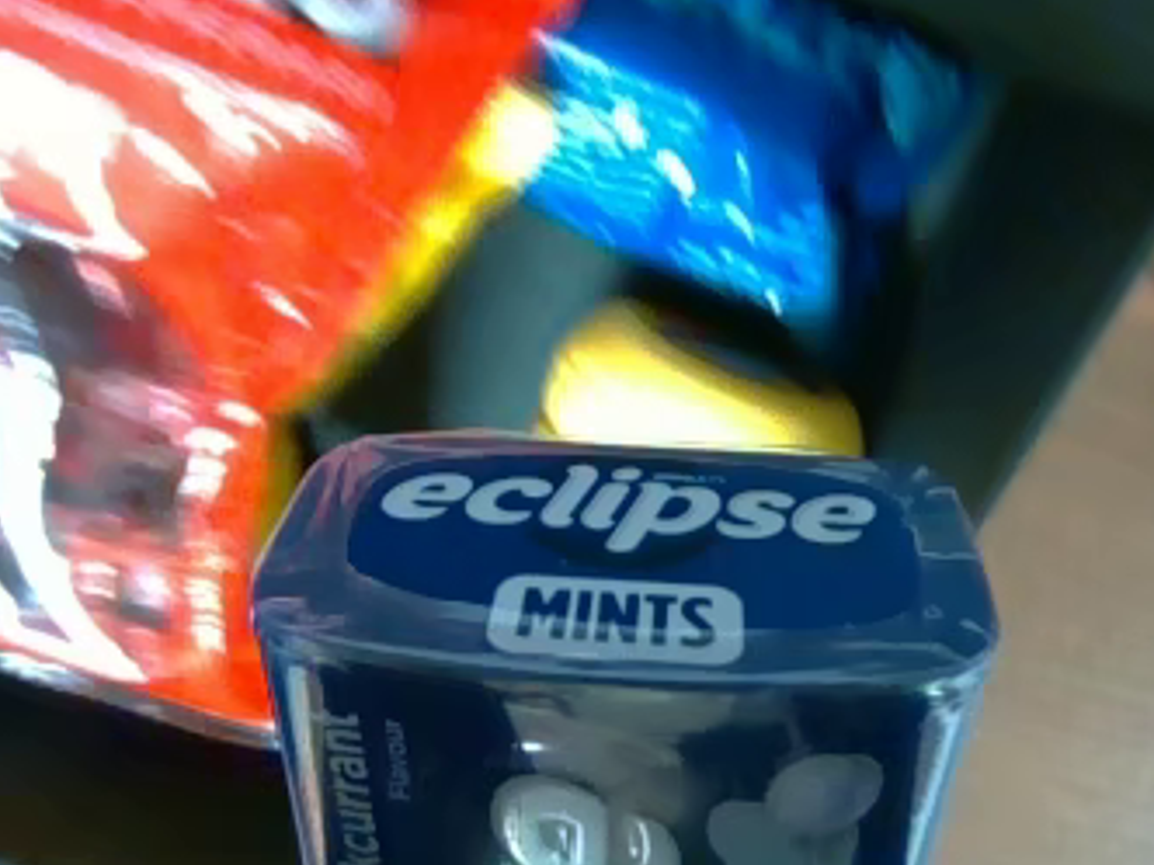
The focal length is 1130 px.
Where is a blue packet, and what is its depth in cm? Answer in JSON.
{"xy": [630, 651], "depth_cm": 6.1}
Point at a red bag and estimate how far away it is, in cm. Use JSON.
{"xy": [43, 182], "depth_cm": 13.4}
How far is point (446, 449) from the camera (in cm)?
7.6
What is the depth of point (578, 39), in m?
0.160
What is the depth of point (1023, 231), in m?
0.169
